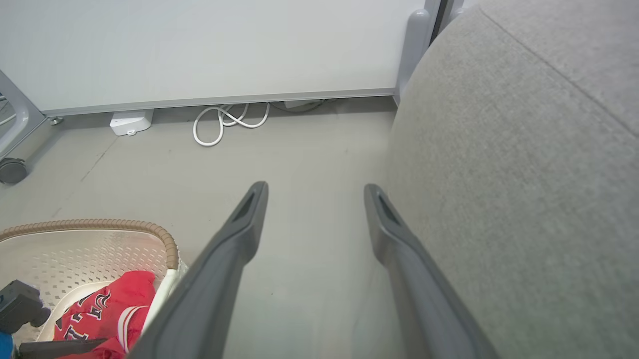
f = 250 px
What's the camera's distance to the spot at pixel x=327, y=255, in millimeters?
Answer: ~406 millimeters
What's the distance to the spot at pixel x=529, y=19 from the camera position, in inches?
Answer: ~5.8 inches
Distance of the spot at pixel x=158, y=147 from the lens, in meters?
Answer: ~0.596 meters
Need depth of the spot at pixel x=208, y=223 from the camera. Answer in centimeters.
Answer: ~45.4 centimeters
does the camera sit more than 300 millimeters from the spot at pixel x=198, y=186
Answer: yep
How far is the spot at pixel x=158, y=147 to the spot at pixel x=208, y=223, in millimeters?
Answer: ~286 millimeters
